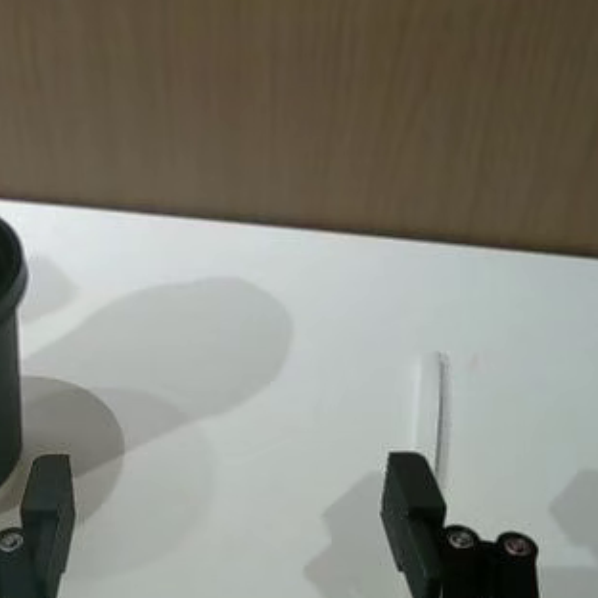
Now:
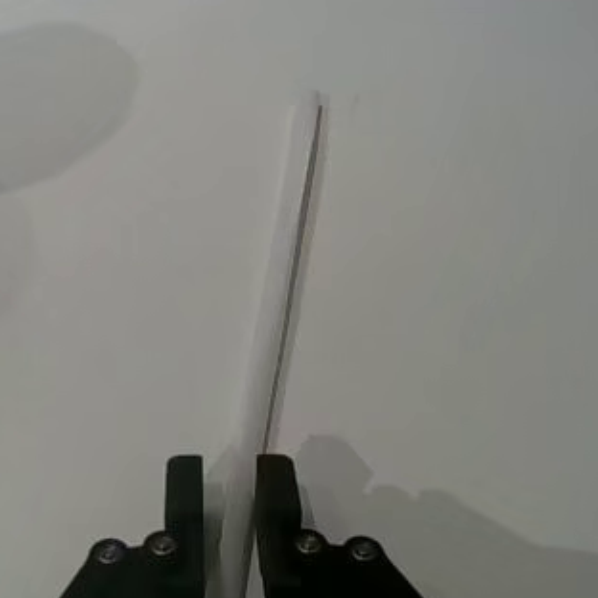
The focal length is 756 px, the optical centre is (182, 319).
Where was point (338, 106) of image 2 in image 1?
[460, 363]
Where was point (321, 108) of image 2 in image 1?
[442, 365]
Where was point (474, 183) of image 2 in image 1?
[581, 439]
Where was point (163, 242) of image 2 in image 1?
[319, 474]
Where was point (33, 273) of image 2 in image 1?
[214, 492]
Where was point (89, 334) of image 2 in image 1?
[261, 549]
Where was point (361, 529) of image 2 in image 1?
out of view
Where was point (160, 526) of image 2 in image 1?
out of view
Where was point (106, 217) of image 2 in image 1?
[271, 448]
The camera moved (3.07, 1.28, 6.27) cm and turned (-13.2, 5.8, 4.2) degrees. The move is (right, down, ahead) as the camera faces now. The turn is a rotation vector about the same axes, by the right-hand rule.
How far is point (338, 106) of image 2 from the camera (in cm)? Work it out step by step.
In image 1: (460, 363)
Lens distortion: small
With the camera's turn undone = (460, 363) rotated by (13.2, -5.8, -4.2) degrees = (375, 171)
Disparity in y = 171 - 106 = 65 px
Pixels from centre = 171 - 319 = -148 px
Depth = (focal length * move down - pixels from centre * move ahead) / disparity = (756 * 1.28 - (-148) * 6.27) / 65 = (967.68 - (-927.96)) / 65 = 1895.64 / 65 = 29.2 cm
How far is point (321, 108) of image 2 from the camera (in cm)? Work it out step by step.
In image 1: (442, 365)
Lens distortion: small
With the camera's turn undone = (442, 365) rotated by (13.2, -5.8, -4.2) degrees = (358, 174)
Disparity in y = 174 - 108 = 66 px
Pixels from centre = 174 - 319 = -145 px
Depth = (focal length * move down - pixels from centre * move ahead) / disparity = (756 * 1.28 - (-145) * 6.27) / 66 = (967.68 - (-909.15)) / 66 = 1876.83 / 66 = 28.4 cm
